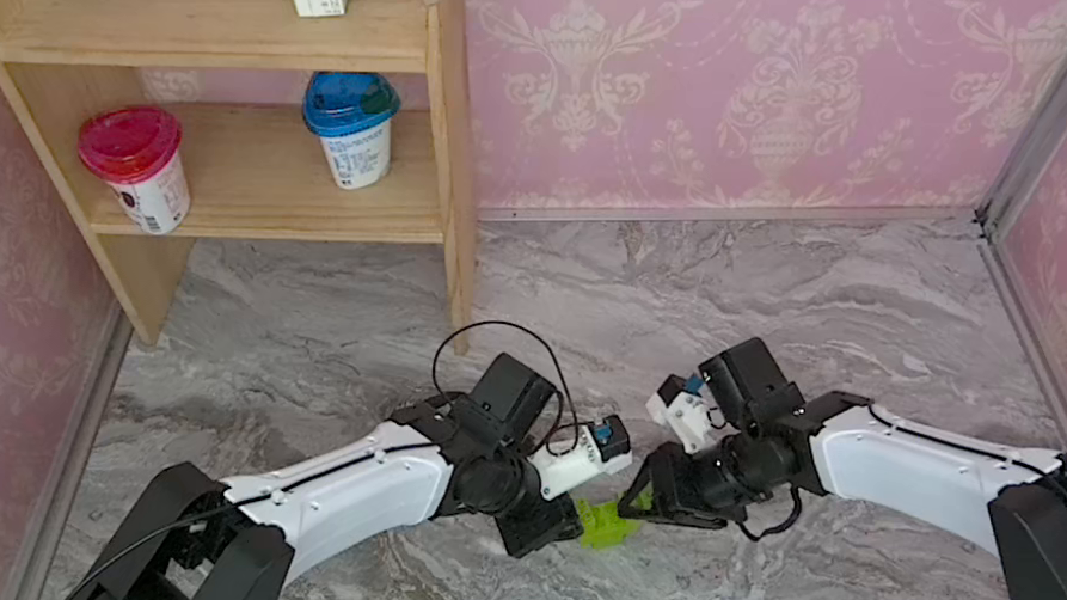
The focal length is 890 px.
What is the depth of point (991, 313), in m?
1.126
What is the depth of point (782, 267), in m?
1.178
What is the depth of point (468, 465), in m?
0.661
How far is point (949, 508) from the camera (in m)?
0.566
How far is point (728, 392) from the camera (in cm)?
78.4
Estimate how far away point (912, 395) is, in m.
1.046
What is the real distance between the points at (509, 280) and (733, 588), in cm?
47.2
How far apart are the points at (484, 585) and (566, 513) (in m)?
0.171
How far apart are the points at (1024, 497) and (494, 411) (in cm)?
38.0
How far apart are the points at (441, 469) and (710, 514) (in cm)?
31.3
